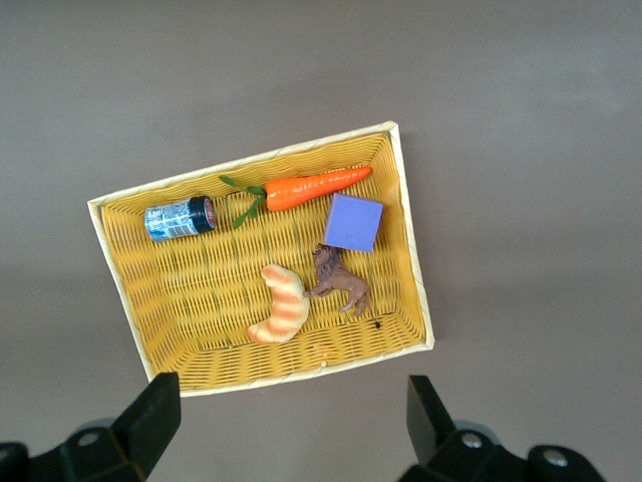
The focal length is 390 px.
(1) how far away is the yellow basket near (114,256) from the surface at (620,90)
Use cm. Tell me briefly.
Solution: I'd say 68.9 centimeters.
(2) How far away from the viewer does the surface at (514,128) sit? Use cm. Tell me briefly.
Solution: The camera is 51.2 centimeters from the surface at (514,128).
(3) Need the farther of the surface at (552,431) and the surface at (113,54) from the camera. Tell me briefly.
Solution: Farther: the surface at (552,431)
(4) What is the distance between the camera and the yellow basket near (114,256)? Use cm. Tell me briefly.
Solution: Maybe 49.5 centimeters.
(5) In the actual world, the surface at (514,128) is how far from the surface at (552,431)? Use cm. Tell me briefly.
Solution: It's about 45.4 centimeters.
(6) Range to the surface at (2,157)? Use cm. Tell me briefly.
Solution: Approximately 53.2 centimeters.
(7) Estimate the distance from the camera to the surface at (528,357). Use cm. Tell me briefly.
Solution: That's 56.5 centimeters.
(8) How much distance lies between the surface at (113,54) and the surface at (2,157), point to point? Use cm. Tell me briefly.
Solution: Straight line: 21.4 centimeters.
